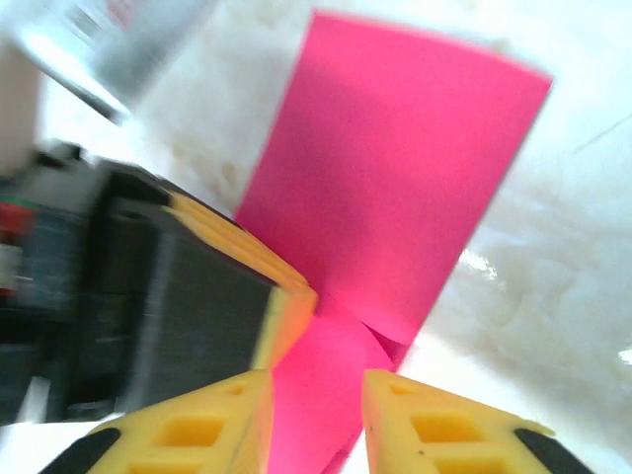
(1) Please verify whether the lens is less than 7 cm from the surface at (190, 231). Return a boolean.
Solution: false
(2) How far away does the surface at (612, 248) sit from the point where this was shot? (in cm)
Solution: 11.0 cm
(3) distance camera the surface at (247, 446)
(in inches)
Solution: 2.5 in
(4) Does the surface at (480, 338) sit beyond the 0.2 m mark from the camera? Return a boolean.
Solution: false
